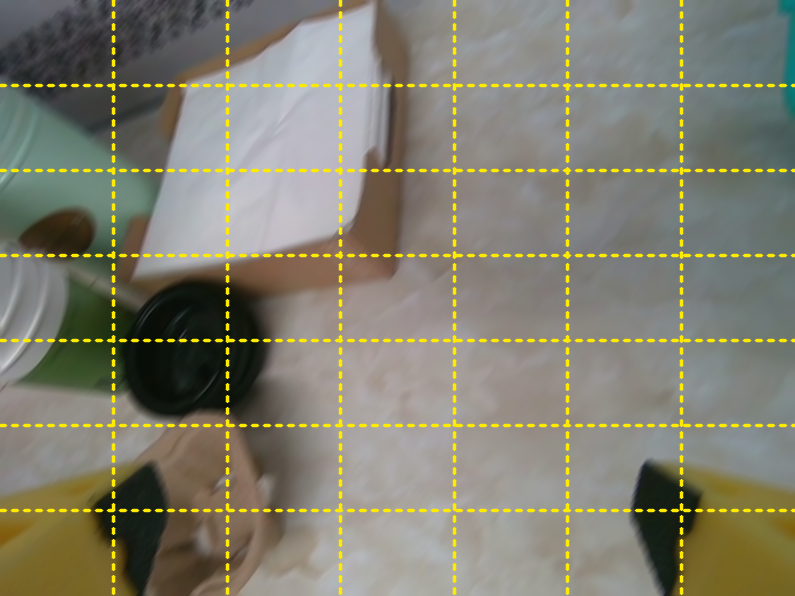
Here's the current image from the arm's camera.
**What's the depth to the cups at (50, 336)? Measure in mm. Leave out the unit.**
302

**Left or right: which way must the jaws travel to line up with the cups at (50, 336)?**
left

